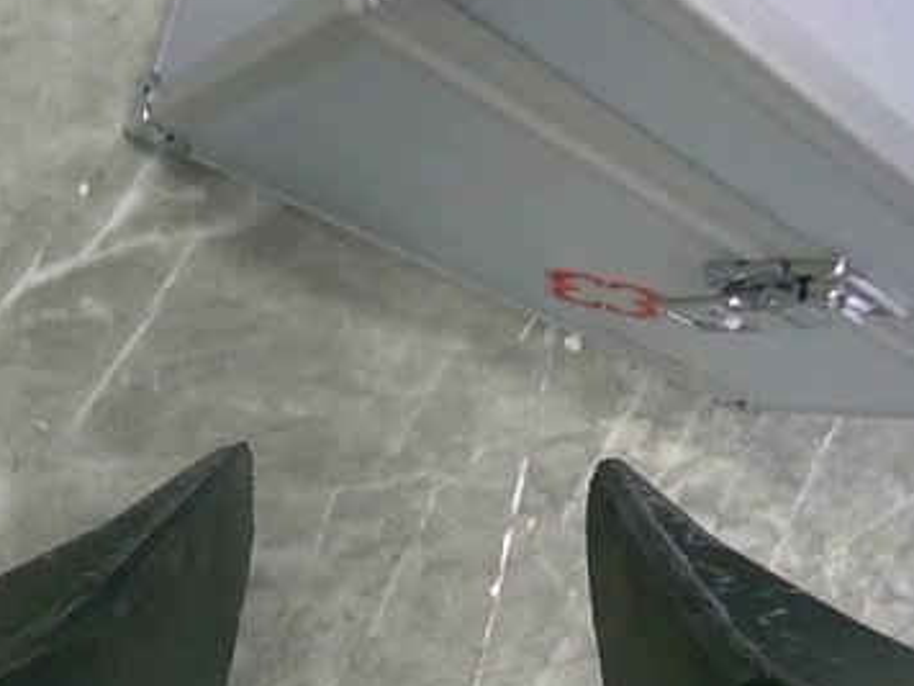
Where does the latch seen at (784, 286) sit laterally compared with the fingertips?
My estimate is 0.077 meters right.
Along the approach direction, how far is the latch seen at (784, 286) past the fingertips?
Roughly 0.072 meters ahead of the tips.
